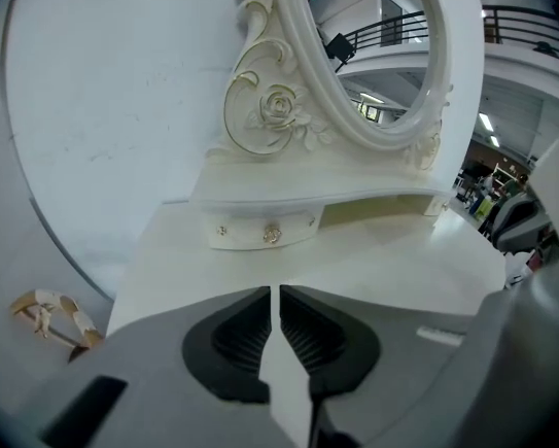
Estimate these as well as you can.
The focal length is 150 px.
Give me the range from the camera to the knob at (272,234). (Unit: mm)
236 mm
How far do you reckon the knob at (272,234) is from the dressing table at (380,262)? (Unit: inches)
7.9 in
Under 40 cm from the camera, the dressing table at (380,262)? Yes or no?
yes
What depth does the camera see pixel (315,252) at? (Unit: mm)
256 mm
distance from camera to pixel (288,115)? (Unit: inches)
9.0 in
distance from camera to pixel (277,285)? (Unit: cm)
20.2 cm
